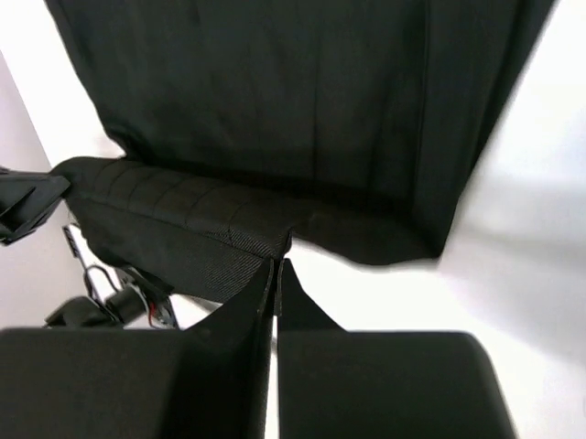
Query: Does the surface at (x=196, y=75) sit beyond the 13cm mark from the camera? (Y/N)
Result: Y
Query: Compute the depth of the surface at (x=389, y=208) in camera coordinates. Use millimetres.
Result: 243mm
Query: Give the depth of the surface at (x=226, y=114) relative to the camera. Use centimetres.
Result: 30cm
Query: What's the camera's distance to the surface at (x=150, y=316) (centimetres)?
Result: 67cm
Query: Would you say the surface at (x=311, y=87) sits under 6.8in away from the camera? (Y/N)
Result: N
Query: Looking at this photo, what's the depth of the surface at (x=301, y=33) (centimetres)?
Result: 22cm
